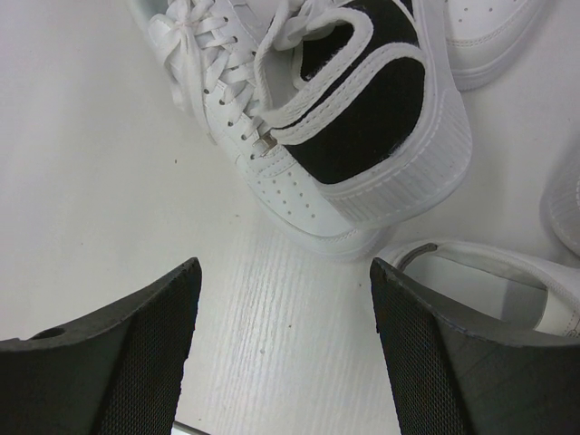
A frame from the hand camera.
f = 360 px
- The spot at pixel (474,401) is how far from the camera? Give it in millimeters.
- 66 millimeters
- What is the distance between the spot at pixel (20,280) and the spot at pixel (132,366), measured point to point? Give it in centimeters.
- 34.1 centimeters
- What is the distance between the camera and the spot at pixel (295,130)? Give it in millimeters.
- 145 millimeters
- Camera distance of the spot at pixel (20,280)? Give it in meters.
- 0.340 meters
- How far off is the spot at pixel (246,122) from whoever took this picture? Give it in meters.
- 0.224 meters
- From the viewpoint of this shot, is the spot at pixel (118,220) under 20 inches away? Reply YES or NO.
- YES
